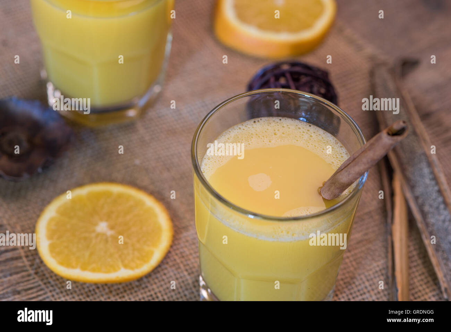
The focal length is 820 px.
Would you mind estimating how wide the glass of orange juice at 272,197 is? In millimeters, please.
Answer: Somewhere near 78 millimeters.
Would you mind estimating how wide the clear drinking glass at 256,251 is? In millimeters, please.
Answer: Somewhere near 76 millimeters.
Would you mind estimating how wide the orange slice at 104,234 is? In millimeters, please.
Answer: Somewhere near 74 millimeters.
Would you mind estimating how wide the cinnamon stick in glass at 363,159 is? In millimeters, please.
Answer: Somewhere near 9 millimeters.
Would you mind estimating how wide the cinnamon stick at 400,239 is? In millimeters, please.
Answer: Somewhere near 9 millimeters.
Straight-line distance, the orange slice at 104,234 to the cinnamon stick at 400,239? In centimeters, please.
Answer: About 16.4 centimeters apart.
